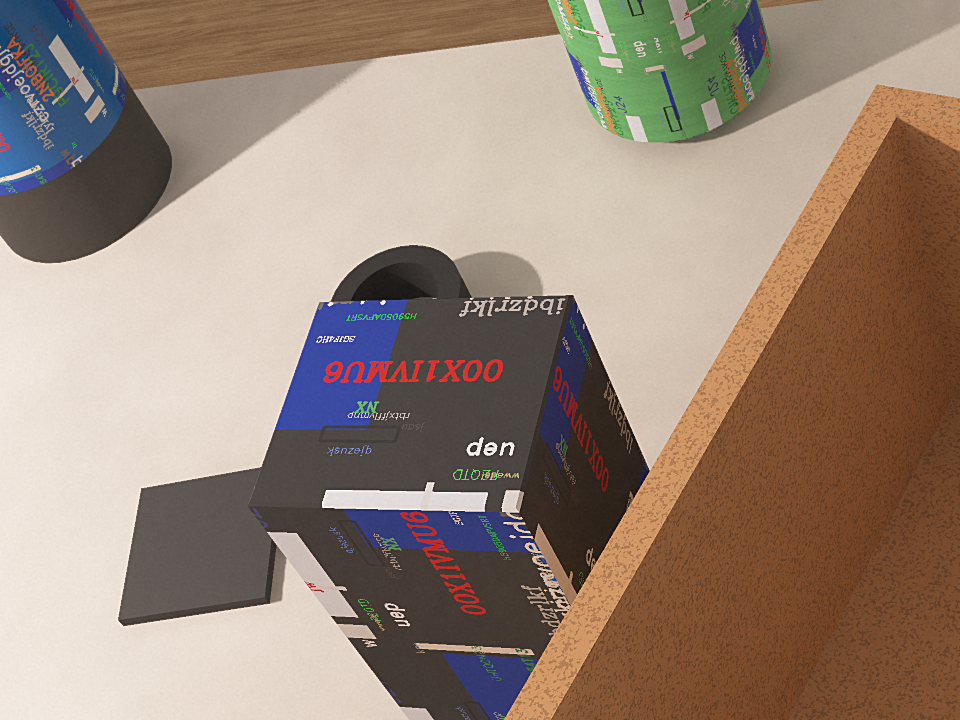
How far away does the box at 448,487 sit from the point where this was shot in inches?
15.9

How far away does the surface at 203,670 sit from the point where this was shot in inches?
21.5

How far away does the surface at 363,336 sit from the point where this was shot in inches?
17.4

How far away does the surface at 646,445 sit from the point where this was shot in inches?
21.5

